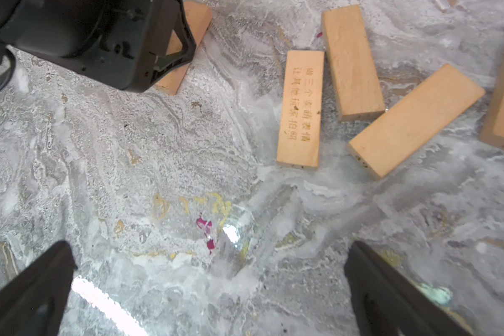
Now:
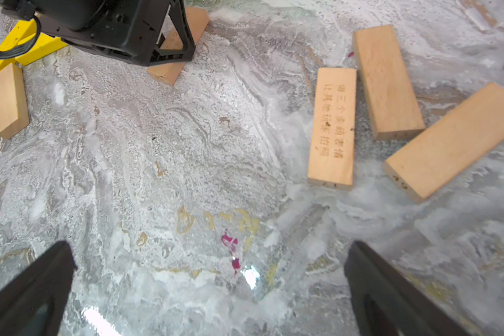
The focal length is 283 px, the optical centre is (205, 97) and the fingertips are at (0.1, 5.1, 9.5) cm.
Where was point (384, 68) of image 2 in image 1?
[350, 51]
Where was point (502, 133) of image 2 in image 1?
[453, 113]
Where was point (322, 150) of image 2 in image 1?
[290, 134]
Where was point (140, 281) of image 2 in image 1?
[119, 267]
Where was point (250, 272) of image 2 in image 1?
[224, 251]
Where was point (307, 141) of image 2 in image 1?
[277, 124]
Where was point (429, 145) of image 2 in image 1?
[389, 126]
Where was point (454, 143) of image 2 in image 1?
[411, 124]
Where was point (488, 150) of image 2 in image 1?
[441, 129]
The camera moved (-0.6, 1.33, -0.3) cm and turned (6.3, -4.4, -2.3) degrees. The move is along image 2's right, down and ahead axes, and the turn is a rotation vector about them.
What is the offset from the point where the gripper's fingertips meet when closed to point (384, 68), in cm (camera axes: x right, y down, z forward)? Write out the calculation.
Match in image 1: (350, 51)
Lens distortion: small
Without the rotation = (350, 51) rotated by (-6.3, 4.4, 2.3) degrees = (378, 88)
Parallax in y = 88 − 68 = 20 px
Pixels from centre = 88 − 97 = -9 px
Depth = (focal length × move down − pixels from centre × move ahead) ÷ parallax = (283 × 1.33 − (-9) × (-0.3)) ÷ 20 = (376.39 − 2.7) ÷ 20 = 373.69 ÷ 20 = 18.7 cm
Right of the camera = (x − centre x) × depth ÷ focal length = (384 − 205) × 18.7 ÷ 283 = 11.8 cm
Down from the camera = (y − centre y) × depth ÷ focal length = (68 − 97) × 18.7 ÷ 283 = -1.9 cm
From the fingertips = (right, down, depth) − fingertips = (11.8, -1.9, 18.7) − (0.1, 5.1, 9.5) = (11.7, -7.0, 9.2) cm
Between the fingers? no
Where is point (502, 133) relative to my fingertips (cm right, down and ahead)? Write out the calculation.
Match in image 1: (453, 113)
Lens distortion: small
Without the rotation = (453, 113) rotated by (-6.3, 4.4, 2.3) degrees = (497, 158)
Parallax in y = 158 − 133 = 25 px
Pixels from centre = 158 − 97 = 61 px
Depth = (focal length × move down − pixels from centre × move ahead) ÷ parallax = (283 × 1.33 − 61 × (-0.3)) ÷ 25 = (376.39 − (-18.3)) ÷ 25 = 394.69 ÷ 25 = 15.8 cm
Right of the camera = (x − centre x) × depth ÷ focal length = (502 − 205) × 15.8 ÷ 283 = 16.6 cm
Down from the camera = (y − centre y) × depth ÷ focal length = (133 − 97) × 15.8 ÷ 283 = 2.0 cm
From the fingertips = (right, down, depth) − fingertips = (16.6, 2.0, 15.8) − (0.1, 5.1, 9.5) = (16.5, -3.1, 6.3) cm
Between the fingers? no
